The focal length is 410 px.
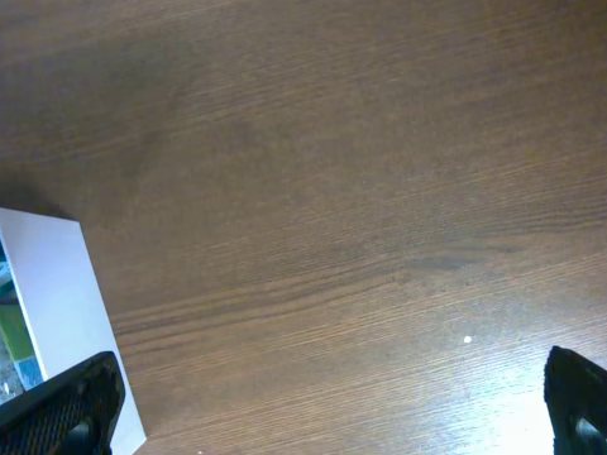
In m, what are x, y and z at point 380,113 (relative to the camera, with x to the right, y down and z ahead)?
(0.066, -0.098, 0.349)

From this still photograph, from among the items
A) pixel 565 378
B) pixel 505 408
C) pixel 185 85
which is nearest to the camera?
pixel 565 378

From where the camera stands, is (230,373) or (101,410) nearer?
(101,410)

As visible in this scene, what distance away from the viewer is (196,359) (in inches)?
13.29

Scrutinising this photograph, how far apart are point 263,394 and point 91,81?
306 mm

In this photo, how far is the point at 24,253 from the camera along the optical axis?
0.894 ft

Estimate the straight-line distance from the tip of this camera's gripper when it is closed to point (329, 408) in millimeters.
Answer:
260

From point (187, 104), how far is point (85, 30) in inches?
4.58

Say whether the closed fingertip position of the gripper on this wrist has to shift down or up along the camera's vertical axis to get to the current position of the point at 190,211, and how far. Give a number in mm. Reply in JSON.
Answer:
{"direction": "up", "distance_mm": 48}

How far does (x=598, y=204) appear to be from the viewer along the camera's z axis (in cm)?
33.3

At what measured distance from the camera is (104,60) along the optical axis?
365mm

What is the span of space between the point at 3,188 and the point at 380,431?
1.232 feet

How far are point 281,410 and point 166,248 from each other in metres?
0.163

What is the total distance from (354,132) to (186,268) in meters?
0.182

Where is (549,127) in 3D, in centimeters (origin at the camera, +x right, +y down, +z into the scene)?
(21.1, -8.6, 34.1)

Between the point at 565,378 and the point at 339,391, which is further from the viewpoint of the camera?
the point at 339,391

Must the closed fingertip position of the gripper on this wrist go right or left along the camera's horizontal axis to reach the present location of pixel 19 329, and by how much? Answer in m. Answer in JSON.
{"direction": "left", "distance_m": 0.180}

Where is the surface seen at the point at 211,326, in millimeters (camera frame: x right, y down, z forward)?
(-75, 81, 339)

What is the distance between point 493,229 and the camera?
1.100 ft

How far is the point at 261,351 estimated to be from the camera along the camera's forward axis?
13.21 inches

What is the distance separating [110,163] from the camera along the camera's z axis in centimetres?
35.6

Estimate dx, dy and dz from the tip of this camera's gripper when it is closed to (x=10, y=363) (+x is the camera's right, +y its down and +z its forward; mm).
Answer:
(-175, 45, 151)

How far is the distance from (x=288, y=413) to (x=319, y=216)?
6.36 inches

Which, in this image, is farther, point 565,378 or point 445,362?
point 445,362

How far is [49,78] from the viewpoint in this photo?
366 millimetres

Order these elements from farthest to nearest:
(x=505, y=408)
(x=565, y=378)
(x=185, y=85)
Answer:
(x=185, y=85) → (x=505, y=408) → (x=565, y=378)

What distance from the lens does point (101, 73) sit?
364 mm
